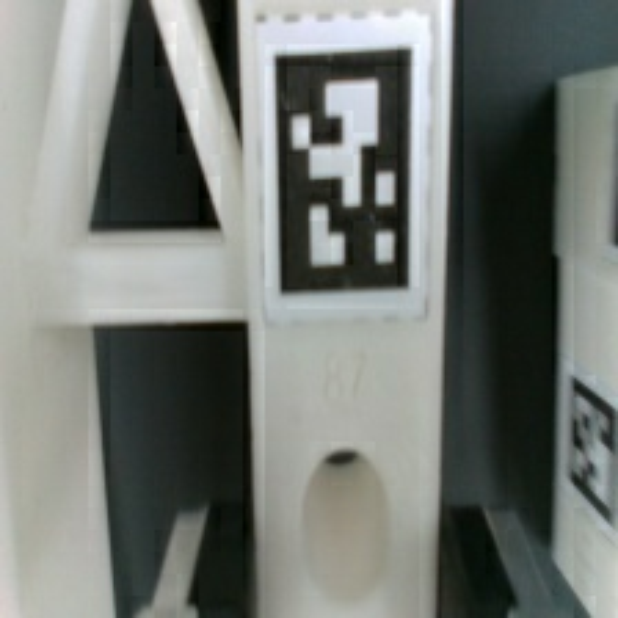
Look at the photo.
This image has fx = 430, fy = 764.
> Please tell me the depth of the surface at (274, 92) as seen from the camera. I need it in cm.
7.0 centimeters
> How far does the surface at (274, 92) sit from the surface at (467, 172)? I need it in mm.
82 millimeters
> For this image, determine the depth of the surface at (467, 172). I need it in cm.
13.3 centimeters
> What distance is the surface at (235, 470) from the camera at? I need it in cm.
14.5 centimeters
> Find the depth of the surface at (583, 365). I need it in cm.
12.8 centimeters
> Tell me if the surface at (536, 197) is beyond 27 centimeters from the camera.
no
